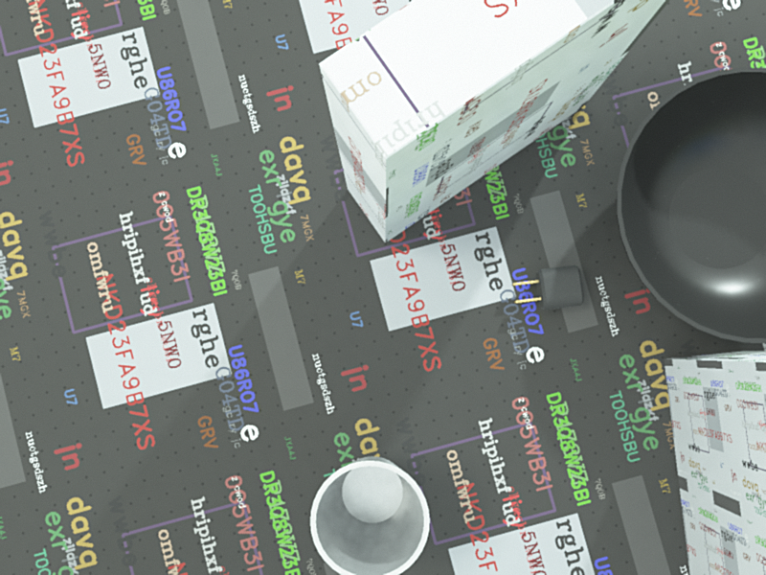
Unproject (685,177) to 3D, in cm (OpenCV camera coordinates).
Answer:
(22.3, -8.1, 62.3)

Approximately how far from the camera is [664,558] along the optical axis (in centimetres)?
60.7

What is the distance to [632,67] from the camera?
0.63 m

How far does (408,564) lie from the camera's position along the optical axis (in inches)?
19.77

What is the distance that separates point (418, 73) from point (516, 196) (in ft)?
0.95

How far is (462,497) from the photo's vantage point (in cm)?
61.1

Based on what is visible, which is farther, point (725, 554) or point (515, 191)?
point (515, 191)

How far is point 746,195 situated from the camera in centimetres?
62.2

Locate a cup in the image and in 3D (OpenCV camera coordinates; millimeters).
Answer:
[370, 518], at (-9, 166, 606)

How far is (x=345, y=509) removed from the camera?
0.60m

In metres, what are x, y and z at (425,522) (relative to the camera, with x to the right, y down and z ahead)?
(0.025, 0.140, 0.504)

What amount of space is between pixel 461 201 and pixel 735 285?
20.8 cm

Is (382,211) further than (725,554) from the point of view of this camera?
No

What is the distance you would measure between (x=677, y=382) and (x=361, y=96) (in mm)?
356

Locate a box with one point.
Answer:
(464, 91)

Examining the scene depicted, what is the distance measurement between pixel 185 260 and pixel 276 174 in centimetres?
9.2

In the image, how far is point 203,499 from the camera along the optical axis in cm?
61.1

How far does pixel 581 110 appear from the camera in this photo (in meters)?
0.63

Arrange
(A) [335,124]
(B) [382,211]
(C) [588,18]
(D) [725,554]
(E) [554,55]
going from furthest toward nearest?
(D) [725,554] → (B) [382,211] → (A) [335,124] → (E) [554,55] → (C) [588,18]
